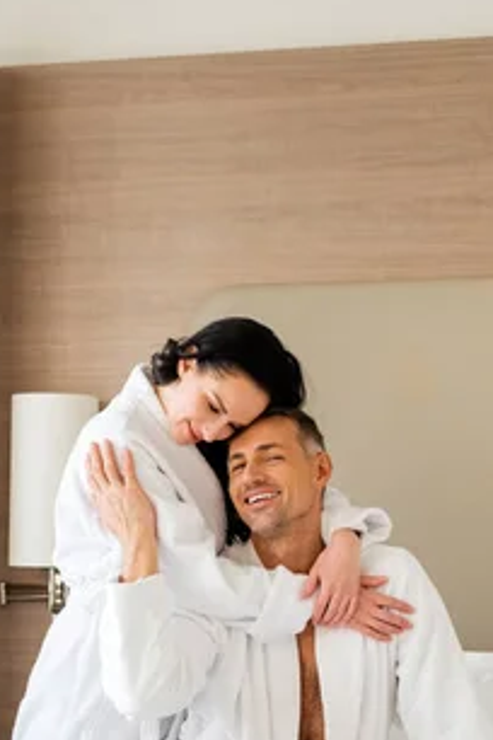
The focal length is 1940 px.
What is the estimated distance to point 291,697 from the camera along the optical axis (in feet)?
10.8

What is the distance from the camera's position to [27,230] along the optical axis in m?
4.67

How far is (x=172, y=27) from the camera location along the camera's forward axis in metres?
4.64

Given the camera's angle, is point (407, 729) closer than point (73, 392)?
Yes

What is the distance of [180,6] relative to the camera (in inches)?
183

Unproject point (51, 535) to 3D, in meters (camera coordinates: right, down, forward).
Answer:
(-0.44, 0.37, 4.38)

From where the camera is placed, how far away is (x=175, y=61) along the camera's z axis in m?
4.58

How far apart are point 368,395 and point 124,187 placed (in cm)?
78

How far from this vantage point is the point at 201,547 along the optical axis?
3308 mm

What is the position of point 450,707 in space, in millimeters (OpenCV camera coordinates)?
(347, 573, 3262)

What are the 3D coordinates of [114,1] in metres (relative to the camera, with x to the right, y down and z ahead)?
(-0.31, -0.87, 4.70)

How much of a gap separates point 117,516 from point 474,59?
1.57 metres

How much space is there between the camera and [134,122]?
15.1 feet

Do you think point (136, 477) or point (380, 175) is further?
point (380, 175)

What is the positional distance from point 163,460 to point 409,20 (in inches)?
58.5

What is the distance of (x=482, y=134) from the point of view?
4330 millimetres

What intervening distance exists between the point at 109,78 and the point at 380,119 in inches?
26.4

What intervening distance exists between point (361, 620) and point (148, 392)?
0.59m

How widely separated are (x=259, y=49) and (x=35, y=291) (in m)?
0.77

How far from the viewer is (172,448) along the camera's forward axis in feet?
11.4

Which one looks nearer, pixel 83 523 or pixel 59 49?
pixel 83 523
